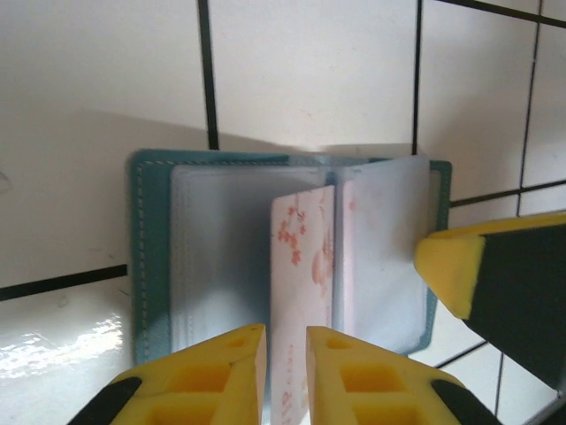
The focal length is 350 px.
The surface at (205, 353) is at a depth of 7.3cm.
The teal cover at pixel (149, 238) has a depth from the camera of 10.4cm.
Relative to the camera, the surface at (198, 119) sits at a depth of 11.7cm.
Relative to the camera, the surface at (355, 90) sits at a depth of 14.6cm.
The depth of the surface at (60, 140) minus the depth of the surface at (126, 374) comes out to 3.3cm.
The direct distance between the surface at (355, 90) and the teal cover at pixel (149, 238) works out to 10.1cm.
